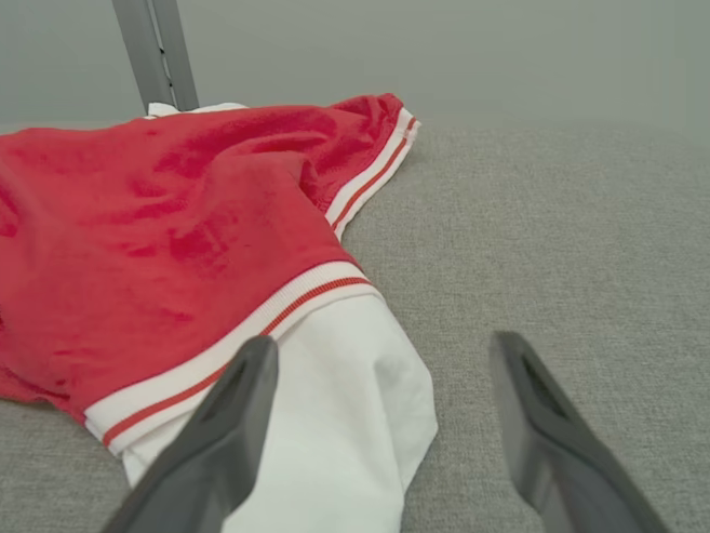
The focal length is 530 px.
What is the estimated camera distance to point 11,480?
0.17 m

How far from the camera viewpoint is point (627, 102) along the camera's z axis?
72.5 centimetres

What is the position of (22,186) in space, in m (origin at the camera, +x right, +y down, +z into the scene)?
(-0.159, -0.038, 0.258)

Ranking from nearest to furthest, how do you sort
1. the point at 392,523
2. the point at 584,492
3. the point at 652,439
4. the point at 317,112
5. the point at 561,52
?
1. the point at 584,492
2. the point at 392,523
3. the point at 652,439
4. the point at 317,112
5. the point at 561,52

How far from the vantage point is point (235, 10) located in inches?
26.62

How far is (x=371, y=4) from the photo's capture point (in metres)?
0.67

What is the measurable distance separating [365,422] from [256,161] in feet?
0.47

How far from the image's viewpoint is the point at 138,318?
0.684 ft

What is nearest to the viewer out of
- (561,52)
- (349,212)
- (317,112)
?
(349,212)

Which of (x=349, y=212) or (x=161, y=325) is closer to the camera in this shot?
(x=161, y=325)

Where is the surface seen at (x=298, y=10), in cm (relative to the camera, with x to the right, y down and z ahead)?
(-6.8, -31.1, 67.4)

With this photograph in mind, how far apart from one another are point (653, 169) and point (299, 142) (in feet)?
0.77

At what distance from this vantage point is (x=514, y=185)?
12.81 inches

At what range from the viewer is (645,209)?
1.017ft

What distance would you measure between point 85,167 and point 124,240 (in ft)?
0.26

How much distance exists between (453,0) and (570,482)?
69.2cm

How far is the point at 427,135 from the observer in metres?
0.39

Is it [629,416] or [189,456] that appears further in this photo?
[629,416]

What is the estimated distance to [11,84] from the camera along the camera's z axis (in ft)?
2.36

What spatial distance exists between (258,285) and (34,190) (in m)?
0.15

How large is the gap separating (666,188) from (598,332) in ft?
0.52

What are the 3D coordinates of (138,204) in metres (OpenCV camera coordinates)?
(-0.112, -0.031, 0.281)

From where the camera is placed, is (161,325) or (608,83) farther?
(608,83)
